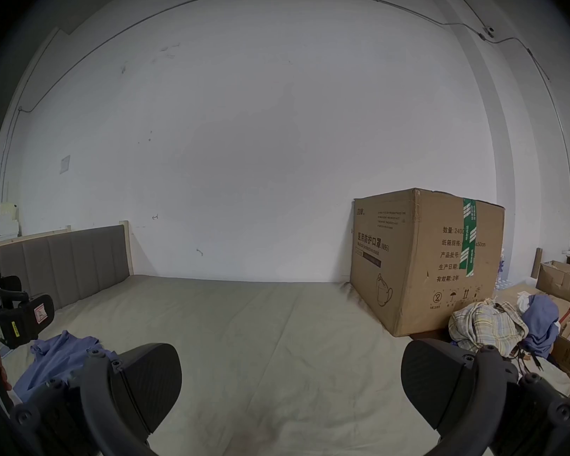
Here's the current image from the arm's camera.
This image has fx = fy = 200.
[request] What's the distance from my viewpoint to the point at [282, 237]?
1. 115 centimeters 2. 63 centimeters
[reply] 1
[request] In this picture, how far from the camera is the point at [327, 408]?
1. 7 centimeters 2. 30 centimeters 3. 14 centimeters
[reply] 2
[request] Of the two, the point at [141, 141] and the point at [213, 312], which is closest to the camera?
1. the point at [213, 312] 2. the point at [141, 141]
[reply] 1
